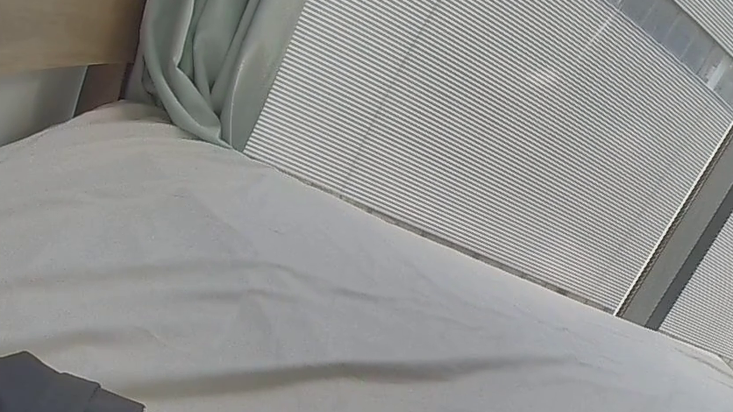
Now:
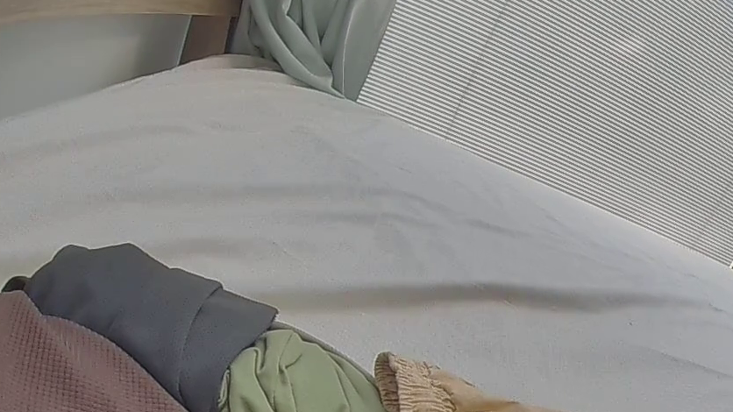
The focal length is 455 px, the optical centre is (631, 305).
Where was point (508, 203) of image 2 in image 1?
[380, 265]
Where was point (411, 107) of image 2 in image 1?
[298, 157]
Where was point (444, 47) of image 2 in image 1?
[332, 99]
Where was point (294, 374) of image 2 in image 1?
out of view
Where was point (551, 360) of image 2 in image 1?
out of view
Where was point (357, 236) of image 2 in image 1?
[222, 317]
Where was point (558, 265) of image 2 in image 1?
[417, 332]
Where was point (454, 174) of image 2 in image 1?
[329, 235]
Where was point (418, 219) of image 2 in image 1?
[283, 293]
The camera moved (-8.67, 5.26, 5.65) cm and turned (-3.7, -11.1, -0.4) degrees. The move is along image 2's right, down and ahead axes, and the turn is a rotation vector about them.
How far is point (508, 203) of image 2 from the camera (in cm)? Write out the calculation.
Same point in image 1: (380, 265)
Lens distortion: too large to triangulate
Depth ≈ 77.6 cm
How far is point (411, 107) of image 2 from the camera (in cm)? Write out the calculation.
Same point in image 1: (298, 157)
Lens distortion: too large to triangulate
Depth ≈ 101.4 cm
